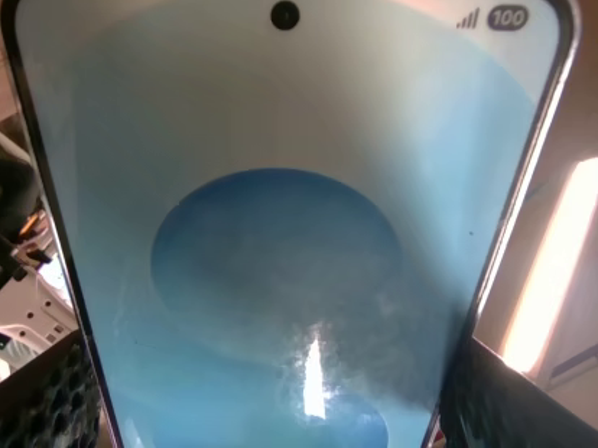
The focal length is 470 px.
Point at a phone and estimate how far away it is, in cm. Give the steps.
Position in the image: (289, 113)
Opposite edges: (48, 204), (517, 204)
Apparent span = 517 - 48 = 469 px
Real span ≈ 7.3 cm
Distance = focal length * real span / apparent span = 470 * 7.3 / 469 = 7.3 cm
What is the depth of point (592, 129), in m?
0.857
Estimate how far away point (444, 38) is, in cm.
6.2
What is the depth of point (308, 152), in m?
0.070
